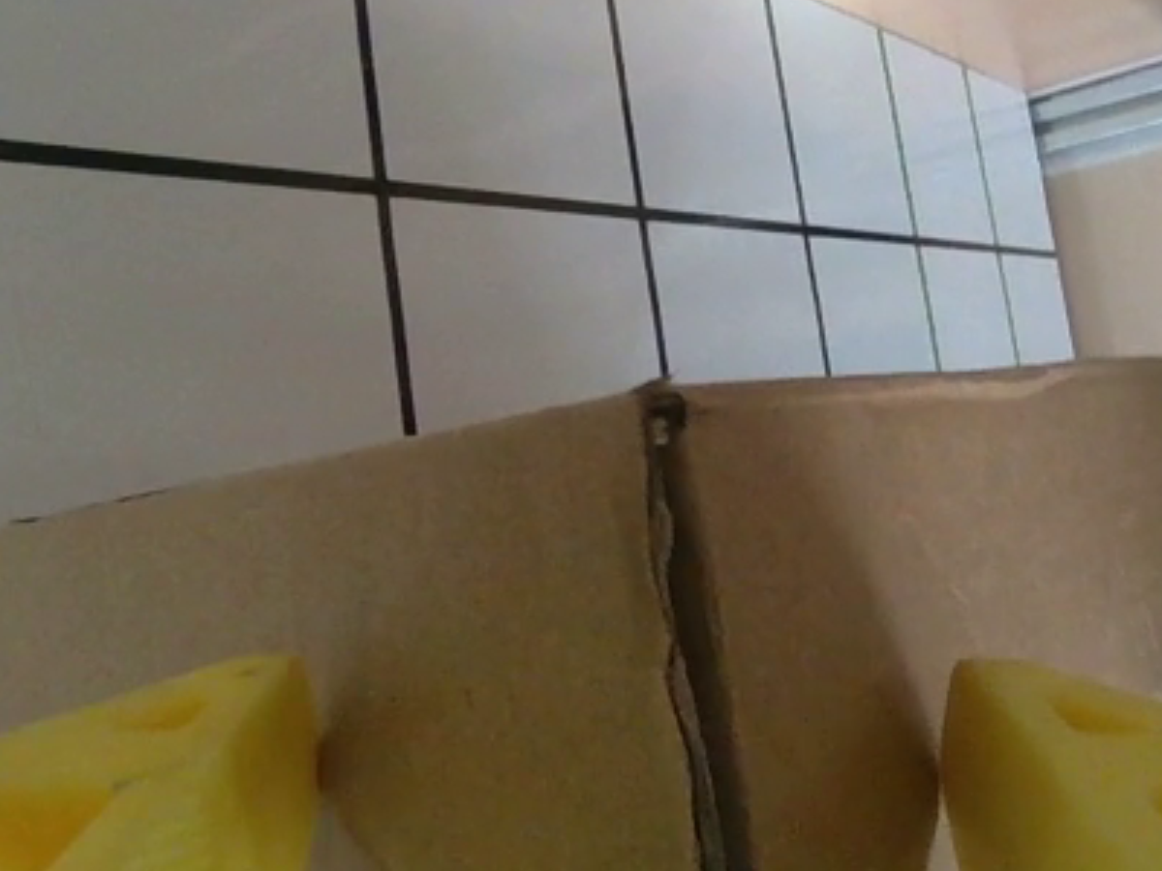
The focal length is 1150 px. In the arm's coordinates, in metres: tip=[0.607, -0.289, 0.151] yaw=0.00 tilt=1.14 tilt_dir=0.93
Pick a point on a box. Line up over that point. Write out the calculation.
Box: at (933, 544)
Going straight down, the gripper lands at: (624, 709)
Gap right in the image: about 0.022 m
Gap up in the image: about 0.014 m
Image right, in the arm's axes = (cos(yaw), sin(yaw)) = (cos(0.00), sin(0.00)) = (1.000, 0.000)
Image up, in the arm's axes = (-sin(yaw), cos(yaw)) = (0.000, 1.000)
Move = gap right * image right + gap up * image up = 0.022 * (1.000, 0.000) + 0.014 * (0.000, 1.000) = (0.022, 0.014) m
Target = tip + move = (0.607, -0.289) + (0.022, 0.014) = (0.629, -0.275) m
Distance to move = sqrt(0.022^2 + 0.014^2) = 0.026 m
Lined up already (within 0.02 m)? 0.026 >= 0.02, so no
